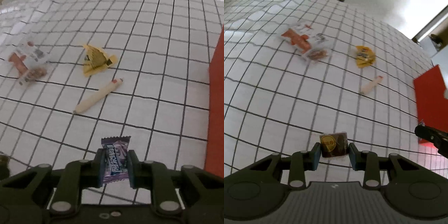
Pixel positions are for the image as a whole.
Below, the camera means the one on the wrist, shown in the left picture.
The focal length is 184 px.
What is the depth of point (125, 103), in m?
0.26
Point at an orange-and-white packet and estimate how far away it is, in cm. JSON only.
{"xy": [29, 63], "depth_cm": 30.1}
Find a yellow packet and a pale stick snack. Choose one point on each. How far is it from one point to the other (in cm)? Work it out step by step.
Yellow packet: at (97, 60), depth: about 28.3 cm
Pale stick snack: at (98, 96), depth: about 26.8 cm
Offset across the image: about 5.8 cm
Depth offset = 28.3 - 26.8 = 1.5 cm
Straight-line distance = sqrt(offset across the image^2 + depth offset^2) = sqrt(5.8^2 + 1.5^2) = 6.0 cm
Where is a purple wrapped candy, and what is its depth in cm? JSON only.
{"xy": [115, 160], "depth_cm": 13.1}
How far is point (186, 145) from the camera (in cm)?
21.9
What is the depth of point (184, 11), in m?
0.36
